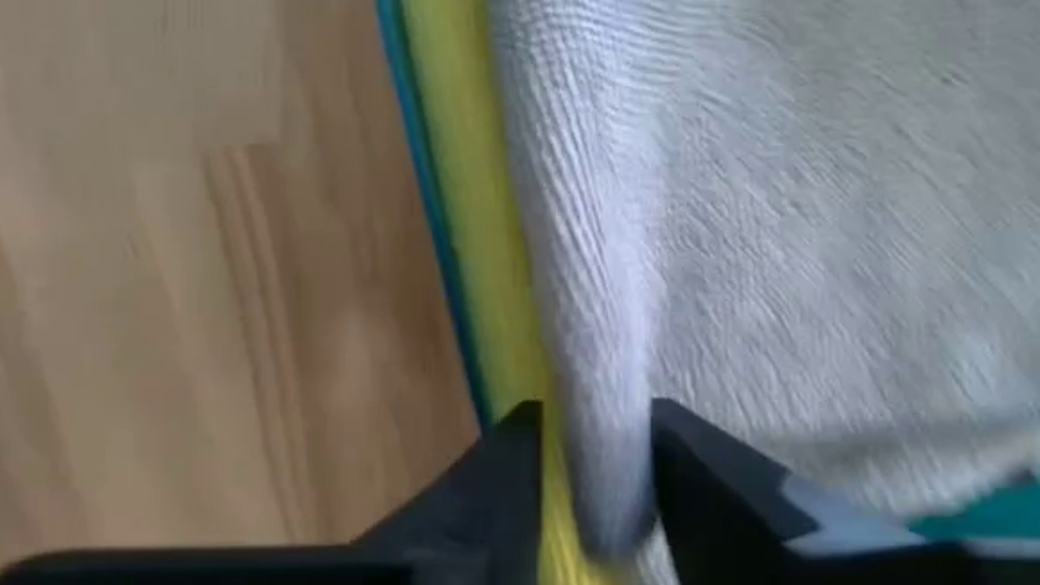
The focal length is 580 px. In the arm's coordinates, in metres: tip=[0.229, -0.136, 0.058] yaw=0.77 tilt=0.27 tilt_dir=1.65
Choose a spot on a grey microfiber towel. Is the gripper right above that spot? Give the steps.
Grey microfiber towel: at (806, 232)
Where the gripper would land: (595, 424)
Error right in the picture ≈ 0.080 m
Error up in the picture ≈ 0.035 m
Picture right, in the arm's axes = (cos(yaw), sin(yaw)) = (cos(0.77), sin(0.77)) = (0.718, 0.696)
Picture up, in the arm's axes = (-sin(yaw), cos(yaw)) = (-0.696, 0.718)
Move = error right × picture right + error up × picture up = 0.080 × (0.718, 0.696) + 0.035 × (-0.696, 0.718) = (0.033, 0.081) m
New position = tip + move = (0.229, -0.136) + (0.033, 0.081) = (0.262, -0.055) m
Length of the move = √(0.033² + 0.081²) = 0.087 m
Lined up (within 0.02 m)? 0.087 ≥ 0.02, so no
